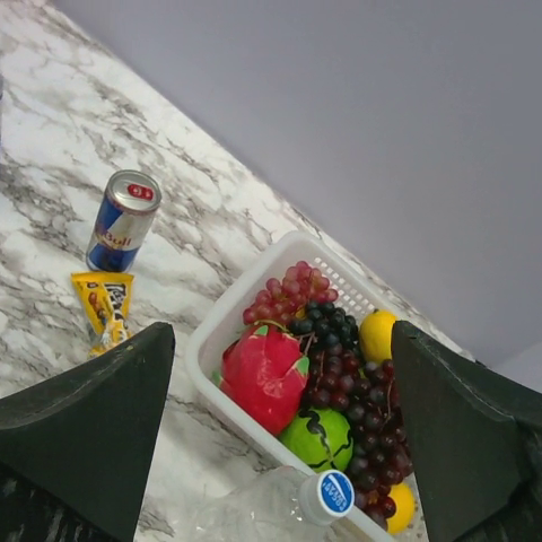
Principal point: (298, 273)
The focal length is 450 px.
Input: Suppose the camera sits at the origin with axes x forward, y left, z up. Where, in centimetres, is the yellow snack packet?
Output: 47.0, 20.7, -2.1
